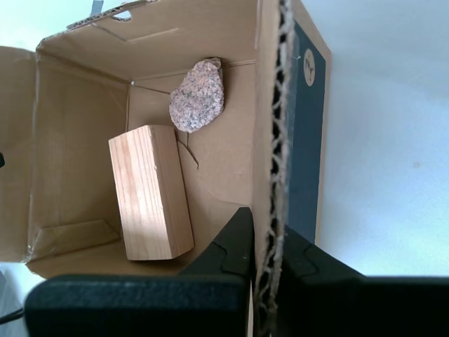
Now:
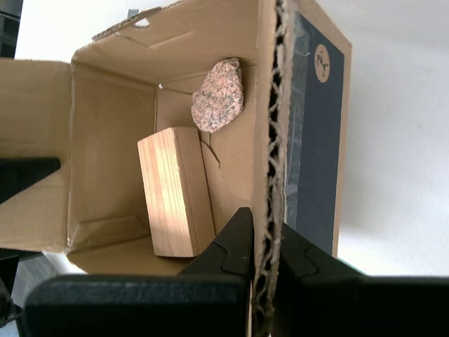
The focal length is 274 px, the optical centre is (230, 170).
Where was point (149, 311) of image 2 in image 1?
on the gripper
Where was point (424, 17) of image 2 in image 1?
out of view
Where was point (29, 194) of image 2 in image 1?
out of view
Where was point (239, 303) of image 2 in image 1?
on the gripper
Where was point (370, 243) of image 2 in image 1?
hidden
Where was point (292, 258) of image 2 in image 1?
on the gripper
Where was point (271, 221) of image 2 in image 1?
on the gripper
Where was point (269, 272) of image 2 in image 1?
on the gripper
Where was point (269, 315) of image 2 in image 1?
on the gripper
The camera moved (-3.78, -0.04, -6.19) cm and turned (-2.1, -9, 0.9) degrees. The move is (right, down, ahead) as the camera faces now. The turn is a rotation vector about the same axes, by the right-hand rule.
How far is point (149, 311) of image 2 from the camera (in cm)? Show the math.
In image 1: it moves with the camera, so can't triangulate
Depth by eye: about 3.5 cm
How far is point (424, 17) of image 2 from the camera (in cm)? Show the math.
In image 1: out of view, so can't triangulate
Depth by eye: about 18.1 cm
